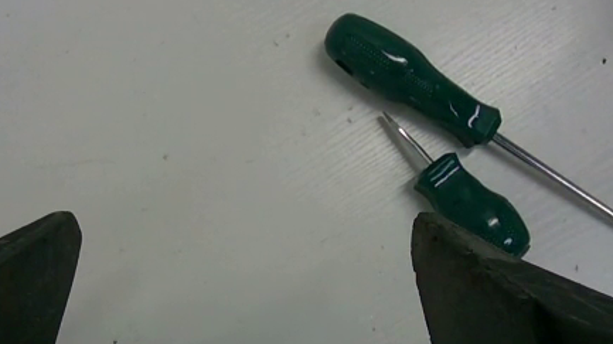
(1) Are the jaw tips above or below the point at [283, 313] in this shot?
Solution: above
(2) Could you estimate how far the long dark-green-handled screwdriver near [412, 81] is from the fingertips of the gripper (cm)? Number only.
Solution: 15.5
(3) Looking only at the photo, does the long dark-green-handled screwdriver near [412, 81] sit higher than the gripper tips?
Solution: yes
